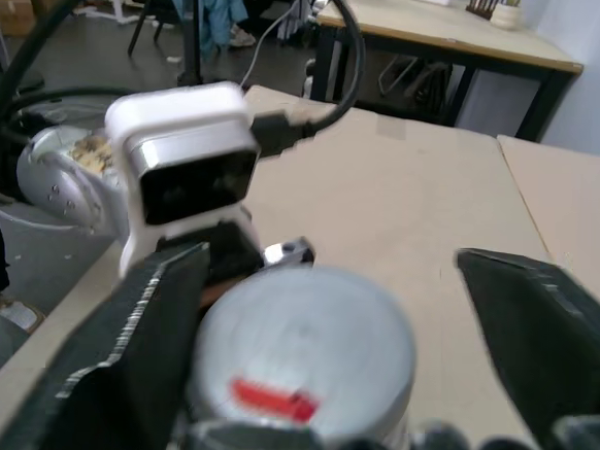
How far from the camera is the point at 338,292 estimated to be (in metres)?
0.093

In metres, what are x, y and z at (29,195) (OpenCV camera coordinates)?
(-0.156, -0.017, 0.233)

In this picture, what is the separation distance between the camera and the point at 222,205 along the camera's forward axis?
0.157m

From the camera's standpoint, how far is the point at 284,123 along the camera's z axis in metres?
0.169

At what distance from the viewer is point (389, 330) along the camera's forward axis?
0.286ft

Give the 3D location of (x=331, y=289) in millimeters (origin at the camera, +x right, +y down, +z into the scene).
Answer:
(7, 15, 93)

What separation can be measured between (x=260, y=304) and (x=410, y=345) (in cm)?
3.4

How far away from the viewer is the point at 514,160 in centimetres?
56.2

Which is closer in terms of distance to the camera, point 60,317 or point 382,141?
point 60,317

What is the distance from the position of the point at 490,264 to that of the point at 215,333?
0.199 ft

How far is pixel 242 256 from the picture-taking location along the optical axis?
6.32 inches

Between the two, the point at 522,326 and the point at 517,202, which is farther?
the point at 517,202

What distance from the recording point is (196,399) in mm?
75

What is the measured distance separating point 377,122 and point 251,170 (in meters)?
0.512

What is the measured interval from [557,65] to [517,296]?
1076mm

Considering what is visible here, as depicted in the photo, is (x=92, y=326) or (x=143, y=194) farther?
(x=143, y=194)

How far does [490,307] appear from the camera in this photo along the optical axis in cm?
8.7

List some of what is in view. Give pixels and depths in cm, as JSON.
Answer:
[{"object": "lid", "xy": [304, 344], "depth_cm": 8.1}]
